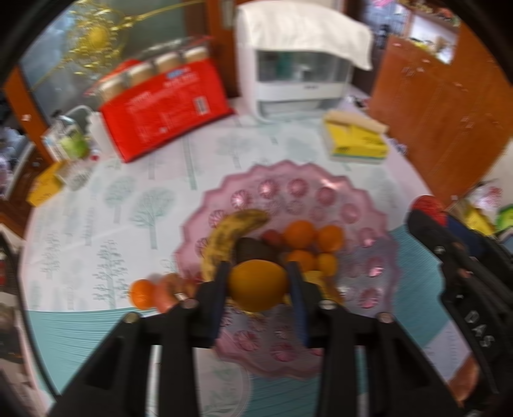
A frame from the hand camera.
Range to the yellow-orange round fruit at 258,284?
Roughly 3.9 inches.

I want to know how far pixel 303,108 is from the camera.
Roughly 16.6 inches.

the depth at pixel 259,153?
Roughly 15.0 inches.

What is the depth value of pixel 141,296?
Roughly 8.5 inches.

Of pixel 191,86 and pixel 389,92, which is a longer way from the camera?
Pixel 389,92.

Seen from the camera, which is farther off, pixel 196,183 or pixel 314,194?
Pixel 196,183.

